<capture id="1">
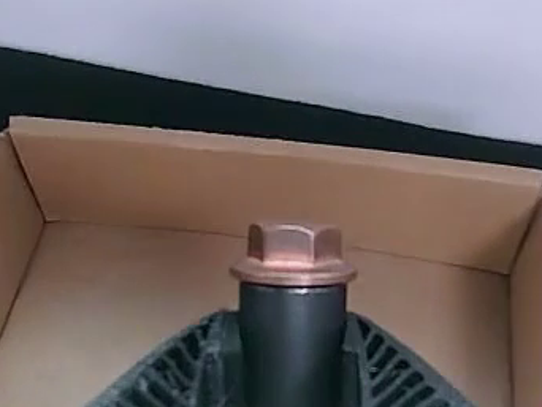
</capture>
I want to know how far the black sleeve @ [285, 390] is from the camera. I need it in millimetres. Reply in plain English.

Around 119 mm.

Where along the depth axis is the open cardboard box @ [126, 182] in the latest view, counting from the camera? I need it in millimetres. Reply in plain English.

It's 238 mm away.

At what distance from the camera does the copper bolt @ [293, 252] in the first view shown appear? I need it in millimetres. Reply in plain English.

Depth: 118 mm.

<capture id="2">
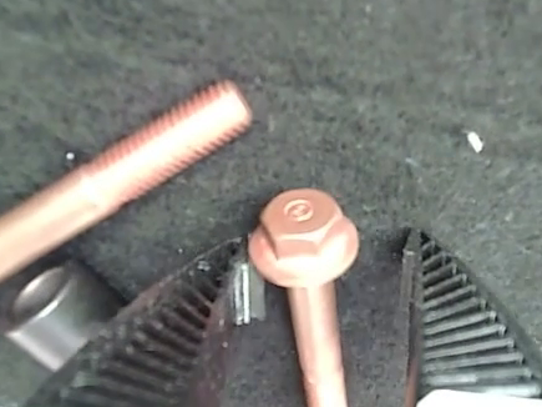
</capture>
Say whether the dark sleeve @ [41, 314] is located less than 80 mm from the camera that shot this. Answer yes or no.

no

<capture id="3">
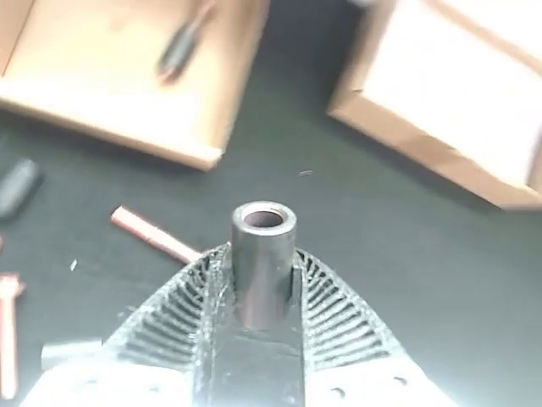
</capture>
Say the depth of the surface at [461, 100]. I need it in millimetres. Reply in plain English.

Roughly 335 mm.

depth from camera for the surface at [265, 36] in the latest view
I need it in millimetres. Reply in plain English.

331 mm, roughly.

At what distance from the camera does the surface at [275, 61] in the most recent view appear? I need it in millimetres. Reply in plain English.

Roughly 331 mm from the viewpoint.

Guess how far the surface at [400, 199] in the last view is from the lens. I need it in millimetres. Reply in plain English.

353 mm, roughly.

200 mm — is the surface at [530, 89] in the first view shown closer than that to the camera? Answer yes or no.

no

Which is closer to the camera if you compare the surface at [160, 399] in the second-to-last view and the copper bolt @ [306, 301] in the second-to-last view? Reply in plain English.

The surface at [160, 399] in the second-to-last view is closer to the camera.

